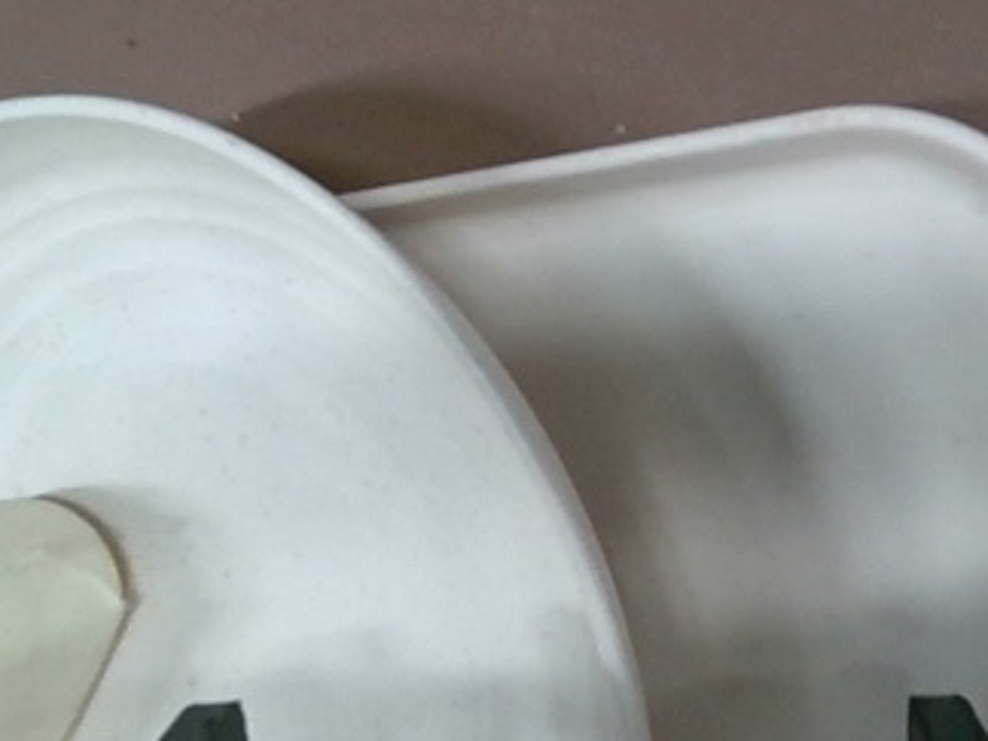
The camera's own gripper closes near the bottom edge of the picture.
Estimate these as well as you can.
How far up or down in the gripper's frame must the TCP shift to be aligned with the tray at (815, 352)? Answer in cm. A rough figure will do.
up 5 cm
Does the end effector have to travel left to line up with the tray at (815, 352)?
no
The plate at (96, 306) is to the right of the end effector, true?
no
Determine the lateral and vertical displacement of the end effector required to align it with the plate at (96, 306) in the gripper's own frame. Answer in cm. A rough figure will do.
left 9 cm / up 5 cm
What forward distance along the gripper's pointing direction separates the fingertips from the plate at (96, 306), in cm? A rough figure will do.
approximately 6 cm
